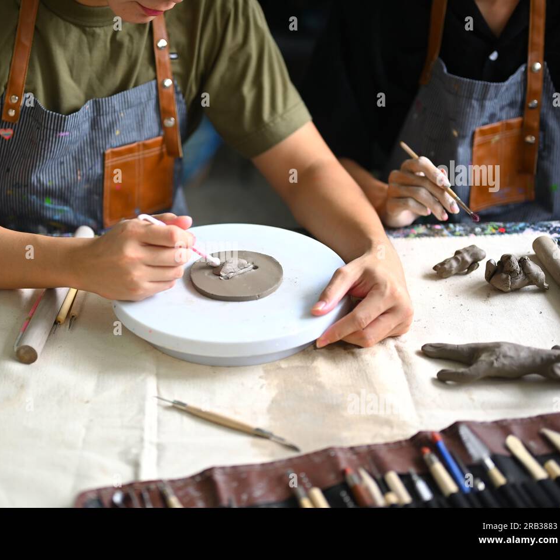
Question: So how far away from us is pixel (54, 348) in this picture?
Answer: About 117.9 centimetres

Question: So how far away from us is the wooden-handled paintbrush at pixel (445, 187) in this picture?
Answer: About 132.8 centimetres

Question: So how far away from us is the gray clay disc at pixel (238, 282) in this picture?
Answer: About 119.3 centimetres

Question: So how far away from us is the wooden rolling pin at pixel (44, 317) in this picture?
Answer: About 119.8 centimetres

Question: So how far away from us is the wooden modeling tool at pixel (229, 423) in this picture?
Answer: About 107.1 centimetres

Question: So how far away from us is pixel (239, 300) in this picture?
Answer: About 117.0 centimetres

